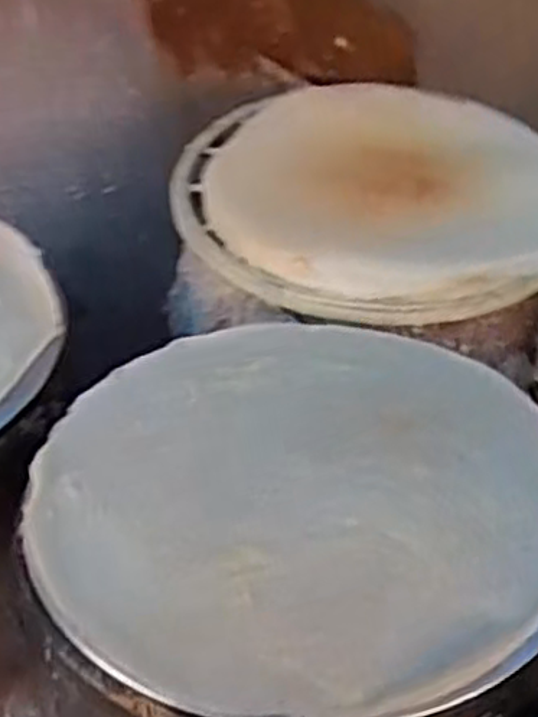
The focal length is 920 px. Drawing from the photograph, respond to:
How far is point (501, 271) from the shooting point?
0.82 meters

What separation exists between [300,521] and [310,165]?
46.5cm

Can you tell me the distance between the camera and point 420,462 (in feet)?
2.04

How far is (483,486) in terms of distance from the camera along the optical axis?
60.4cm

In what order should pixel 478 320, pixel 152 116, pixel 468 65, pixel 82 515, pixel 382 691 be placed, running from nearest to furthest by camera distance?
pixel 382 691 → pixel 82 515 → pixel 478 320 → pixel 152 116 → pixel 468 65

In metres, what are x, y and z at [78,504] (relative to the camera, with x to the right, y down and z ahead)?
(-0.123, 0.096, 0.608)

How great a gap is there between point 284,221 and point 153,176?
0.38 meters

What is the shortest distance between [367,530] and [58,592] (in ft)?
0.62

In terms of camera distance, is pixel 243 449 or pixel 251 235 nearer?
pixel 243 449

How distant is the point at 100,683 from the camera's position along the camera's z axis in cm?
51.6

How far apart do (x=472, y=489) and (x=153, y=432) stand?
22.5cm

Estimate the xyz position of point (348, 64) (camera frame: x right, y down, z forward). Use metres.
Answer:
(0.097, -0.342, 1.133)

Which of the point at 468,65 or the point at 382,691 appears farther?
the point at 468,65

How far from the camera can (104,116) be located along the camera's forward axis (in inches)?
45.94

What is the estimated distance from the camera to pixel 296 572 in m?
0.55

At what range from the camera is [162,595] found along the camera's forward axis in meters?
0.54

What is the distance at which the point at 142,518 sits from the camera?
59.1cm

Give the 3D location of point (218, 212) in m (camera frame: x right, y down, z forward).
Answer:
(-0.045, -0.134, 0.907)

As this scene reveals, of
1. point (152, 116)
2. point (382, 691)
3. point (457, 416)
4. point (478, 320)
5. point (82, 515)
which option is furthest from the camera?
point (152, 116)

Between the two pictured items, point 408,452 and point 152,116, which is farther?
point 152,116

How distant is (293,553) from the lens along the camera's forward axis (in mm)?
562

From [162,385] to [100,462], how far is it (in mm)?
89

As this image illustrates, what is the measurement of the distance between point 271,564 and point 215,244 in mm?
399
